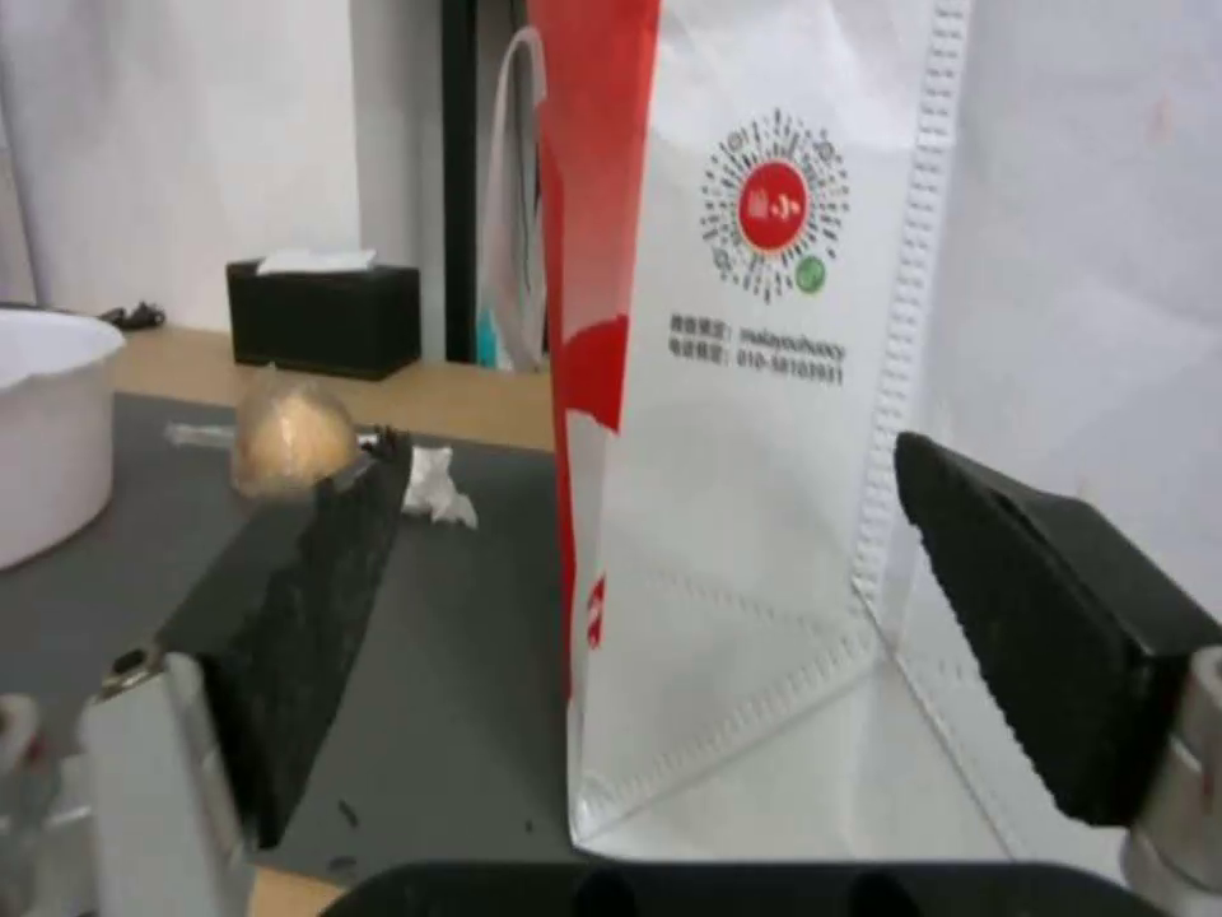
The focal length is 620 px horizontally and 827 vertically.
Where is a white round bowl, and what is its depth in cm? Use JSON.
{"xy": [46, 428], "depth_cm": 38.5}
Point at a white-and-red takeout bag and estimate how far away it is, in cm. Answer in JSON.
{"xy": [764, 420], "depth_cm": 20.5}
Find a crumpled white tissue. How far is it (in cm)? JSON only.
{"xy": [434, 484], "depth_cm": 47.4}
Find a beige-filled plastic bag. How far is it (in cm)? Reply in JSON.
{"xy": [292, 436], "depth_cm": 48.6}
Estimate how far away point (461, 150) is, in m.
0.960
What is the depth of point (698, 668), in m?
0.221
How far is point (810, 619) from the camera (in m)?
0.204
